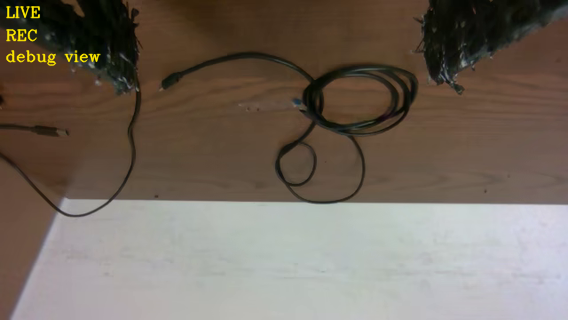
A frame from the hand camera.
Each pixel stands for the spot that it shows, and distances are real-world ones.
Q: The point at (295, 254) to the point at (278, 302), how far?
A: 90 mm
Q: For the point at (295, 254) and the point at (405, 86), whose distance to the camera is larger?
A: The point at (295, 254)
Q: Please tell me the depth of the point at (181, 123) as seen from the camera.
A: 395 mm
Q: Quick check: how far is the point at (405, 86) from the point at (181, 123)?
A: 288 mm
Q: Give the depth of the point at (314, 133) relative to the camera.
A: 406 mm
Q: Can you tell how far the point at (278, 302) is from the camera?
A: 516 mm
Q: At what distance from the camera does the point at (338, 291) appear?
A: 518 mm
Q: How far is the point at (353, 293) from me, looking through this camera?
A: 514 mm
